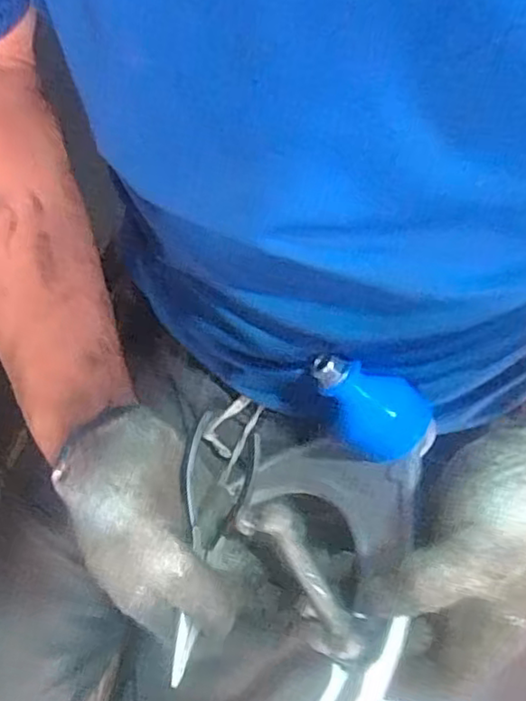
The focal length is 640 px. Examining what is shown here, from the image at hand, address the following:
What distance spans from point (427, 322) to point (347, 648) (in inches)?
6.75

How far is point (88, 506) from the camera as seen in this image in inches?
12.05

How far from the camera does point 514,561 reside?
293mm

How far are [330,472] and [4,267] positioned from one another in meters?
0.241

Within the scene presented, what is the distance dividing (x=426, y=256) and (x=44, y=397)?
20.0cm

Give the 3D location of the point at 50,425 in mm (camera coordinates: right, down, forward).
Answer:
(-111, 40, 325)

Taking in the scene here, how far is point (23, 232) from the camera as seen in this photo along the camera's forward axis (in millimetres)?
355

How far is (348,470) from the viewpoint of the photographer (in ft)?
1.410

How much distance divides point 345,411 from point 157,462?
5.15 inches

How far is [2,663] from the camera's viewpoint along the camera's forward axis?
903mm

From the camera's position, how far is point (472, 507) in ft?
1.025

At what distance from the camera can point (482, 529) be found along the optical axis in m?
0.302

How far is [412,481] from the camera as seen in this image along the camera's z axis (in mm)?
385

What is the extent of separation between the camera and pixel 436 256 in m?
0.337

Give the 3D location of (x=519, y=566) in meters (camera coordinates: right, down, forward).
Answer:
(0.116, 0.101, 0.296)

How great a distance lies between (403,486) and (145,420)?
0.158 meters

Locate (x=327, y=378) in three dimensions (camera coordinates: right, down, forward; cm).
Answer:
(3.7, 2.2, 40.2)
